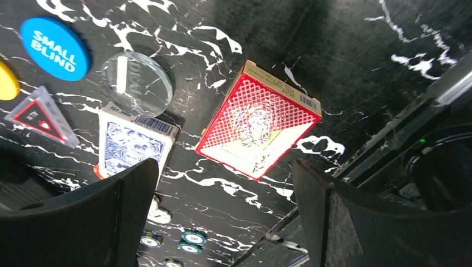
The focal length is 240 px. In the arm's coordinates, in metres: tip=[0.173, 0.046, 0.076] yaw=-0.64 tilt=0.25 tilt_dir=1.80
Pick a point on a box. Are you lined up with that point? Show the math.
Box: at (268, 114)
Where the gripper would land: (236, 120)
Offset right in the picture: about 0.023 m
Offset up in the picture: about 0.008 m
Picture right, in the arm's axes = (cos(yaw), sin(yaw)) = (cos(-0.64), sin(-0.64)) = (0.802, -0.597)
Picture up, in the arm's axes = (-sin(yaw), cos(yaw)) = (0.597, 0.802)
Move = offset right * picture right + offset up * picture up = 0.023 * (0.802, -0.597) + 0.008 * (0.597, 0.802) = (0.023, -0.007) m
Goal = tip + move = (0.173, 0.046) + (0.023, -0.007) = (0.196, 0.039) m
Length of the move = sqrt(0.023^2 + (-0.007)^2) = 0.024 m
Lined up (within 0.02 m)? 0.024 >= 0.02, so no
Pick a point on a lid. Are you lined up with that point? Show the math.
Lid: at (138, 86)
Where the gripper would land: (236, 120)
Offset right in the picture: about -0.083 m
Offset up in the picture: about 0.014 m
Picture right, in the arm's axes = (cos(yaw), sin(yaw)) = (cos(-0.64), sin(-0.64)) = (0.802, -0.597)
Picture up, in the arm's axes = (-sin(yaw), cos(yaw)) = (0.597, 0.802)
Move = offset right * picture right + offset up * picture up = -0.083 * (0.802, -0.597) + 0.014 * (0.597, 0.802) = (-0.058, 0.061) m
Goal = tip + move = (0.173, 0.046) + (-0.058, 0.061) = (0.115, 0.107) m
Length of the move = sqrt((-0.058)^2 + 0.061^2) = 0.084 m
Lined up (within 0.02 m)? 0.084 >= 0.02, so no
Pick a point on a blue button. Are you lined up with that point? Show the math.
Blue button: at (54, 47)
Where the gripper would land: (236, 120)
Offset right in the picture: about -0.145 m
Offset up in the picture: about 0.042 m
Picture right, in the arm's axes = (cos(yaw), sin(yaw)) = (cos(-0.64), sin(-0.64)) = (0.802, -0.597)
Picture up, in the arm's axes = (-sin(yaw), cos(yaw)) = (0.597, 0.802)
Move = offset right * picture right + offset up * picture up = -0.145 * (0.802, -0.597) + 0.042 * (0.597, 0.802) = (-0.091, 0.120) m
Goal = tip + move = (0.173, 0.046) + (-0.091, 0.120) = (0.082, 0.166) m
Length of the move = sqrt((-0.091)^2 + 0.120^2) = 0.151 m
Lined up (within 0.02 m)? 0.151 >= 0.02, so no
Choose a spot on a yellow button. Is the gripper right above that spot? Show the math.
Yellow button: at (9, 82)
Where the gripper would land: (236, 120)
Offset right in the picture: about -0.211 m
Offset up in the picture: about 0.006 m
Picture right, in the arm's axes = (cos(yaw), sin(yaw)) = (cos(-0.64), sin(-0.64)) = (0.802, -0.597)
Picture up, in the arm's axes = (-sin(yaw), cos(yaw)) = (0.597, 0.802)
Move = offset right * picture right + offset up * picture up = -0.211 * (0.802, -0.597) + 0.006 * (0.597, 0.802) = (-0.166, 0.131) m
Goal = tip + move = (0.173, 0.046) + (-0.166, 0.131) = (0.007, 0.177) m
Length of the move = sqrt((-0.166)^2 + 0.131^2) = 0.211 m
Lined up (within 0.02 m)? 0.211 >= 0.02, so no
